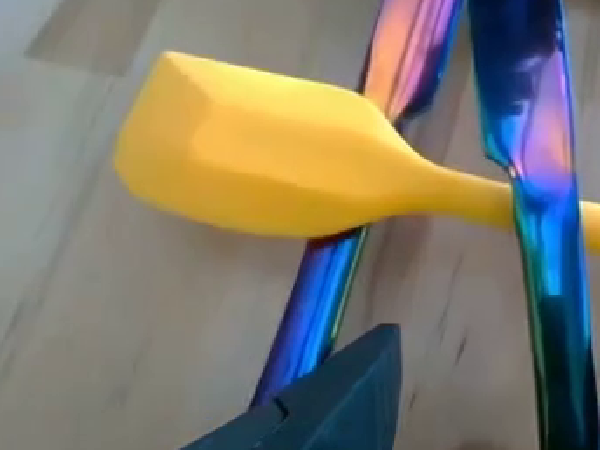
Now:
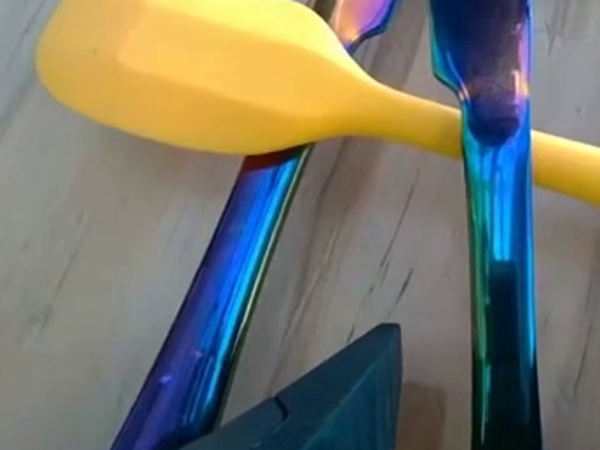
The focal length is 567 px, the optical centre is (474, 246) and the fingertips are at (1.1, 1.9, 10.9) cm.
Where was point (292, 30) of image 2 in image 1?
[345, 116]
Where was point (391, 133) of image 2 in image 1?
[448, 209]
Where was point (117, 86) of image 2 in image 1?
[187, 178]
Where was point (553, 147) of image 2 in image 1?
[598, 213]
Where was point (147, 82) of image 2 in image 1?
[213, 172]
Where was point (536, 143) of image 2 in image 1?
[584, 211]
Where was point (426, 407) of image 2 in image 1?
out of view
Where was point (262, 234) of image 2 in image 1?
[328, 309]
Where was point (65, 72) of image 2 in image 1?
[140, 168]
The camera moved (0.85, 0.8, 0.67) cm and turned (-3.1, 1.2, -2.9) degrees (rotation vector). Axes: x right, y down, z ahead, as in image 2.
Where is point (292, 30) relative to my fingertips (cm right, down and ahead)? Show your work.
In image 1: (345, 116)
Lens distortion: small
Corrected for the turn = (345, 116) rotated by (3.1, -1.2, 2.9) degrees = (338, 76)
Parallax in x = 338 - 292 = 46 px
Pixels from centre = 338 - 474 = -136 px
Depth = (focal length × move right - pixels from centre × move ahead) / parallax = (567 × 0.85 - (-136) × 0.67) / 46 = (481.95 - (-91.12)) / 46 = 573.07 / 46 = 12.5 cm
Right of the camera = (x - centre x) × depth / focal length = (292 - 474) × 12.5 / 567 = -4.0 cm
Down from the camera = (y - centre y) × depth / focal length = (30 - 246) × 12.5 / 567 = -4.8 cm
From the fingertips = (right, down, depth) - fingertips = (-4.0, -4.8, 12.5) - (1.1, 1.9, 10.9) = (-5.1, -6.7, 1.6) cm
Is that point where the fingertips would close? no
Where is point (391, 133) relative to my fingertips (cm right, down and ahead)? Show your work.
In image 1: (448, 209)
Lens distortion: small
Corrected for the turn = (448, 209) rotated by (3.1, -1.2, 2.9) degrees = (439, 176)
Parallax in x = 439 - 391 = 48 px
Pixels from centre = 439 - 474 = -35 px
Depth = (focal length × move right - pixels from centre × move ahead) / parallax = (567 × 0.85 - (-35) × 0.67) / 48 = (481.95 - (-23.45)) / 48 = 505.4 / 48 = 10.5 cm
Right of the camera = (x - centre x) × depth / focal length = (391 - 474) × 10.5 / 567 = -1.5 cm
Down from the camera = (y - centre y) × depth / focal length = (133 - 246) × 10.5 / 567 = -2.1 cm
From the fingertips = (right, down, depth) - fingertips = (-1.5, -2.1, 10.5) - (1.1, 1.9, 10.9) = (-2.6, -4.0, -0.4) cm
Is that point where the fingertips would close? no
